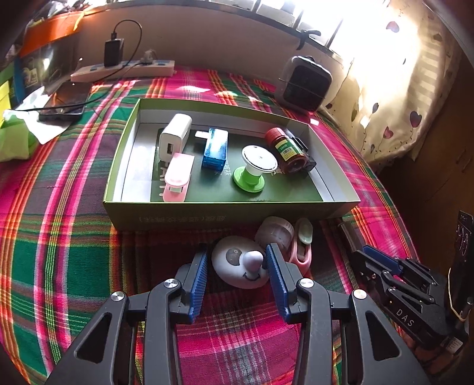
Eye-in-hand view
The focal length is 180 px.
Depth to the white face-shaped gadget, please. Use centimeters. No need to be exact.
Approximately 12 centimetres
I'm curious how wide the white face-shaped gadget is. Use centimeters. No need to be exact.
Approximately 3 centimetres
